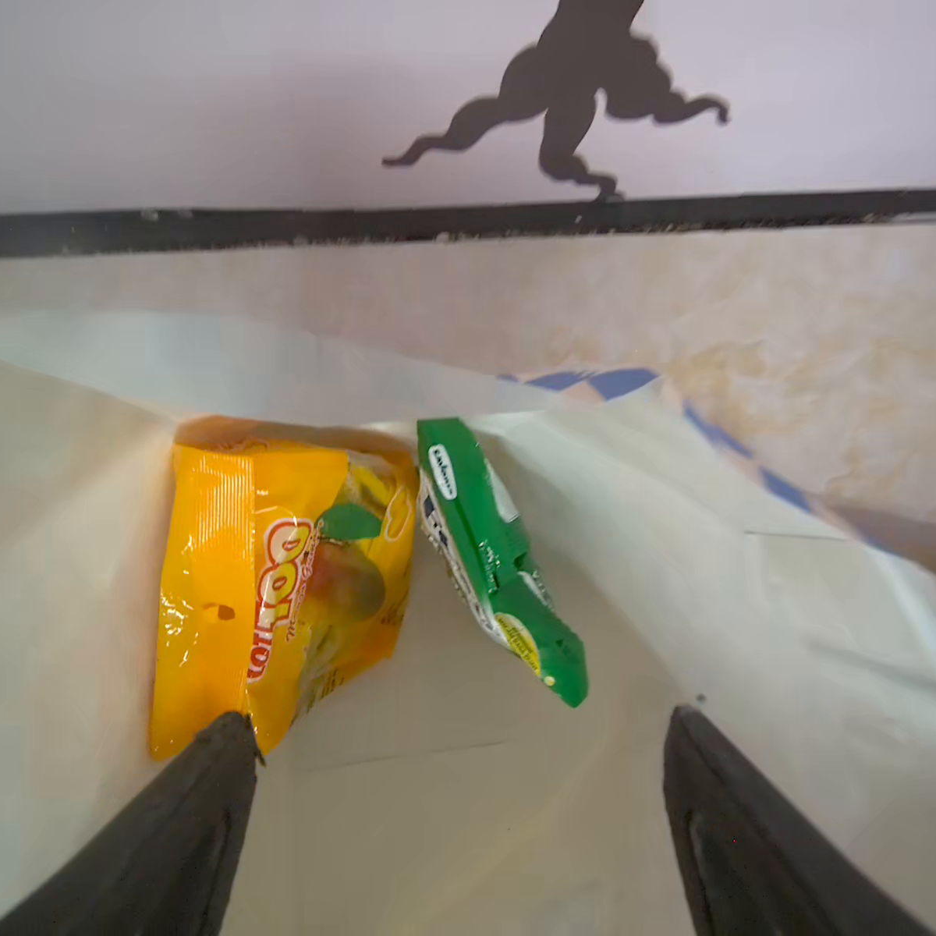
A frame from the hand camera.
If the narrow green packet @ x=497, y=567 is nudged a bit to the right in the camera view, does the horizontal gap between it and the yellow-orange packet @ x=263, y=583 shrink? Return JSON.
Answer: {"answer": "no"}
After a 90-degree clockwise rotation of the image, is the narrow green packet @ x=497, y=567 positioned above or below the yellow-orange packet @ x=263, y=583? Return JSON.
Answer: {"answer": "below"}
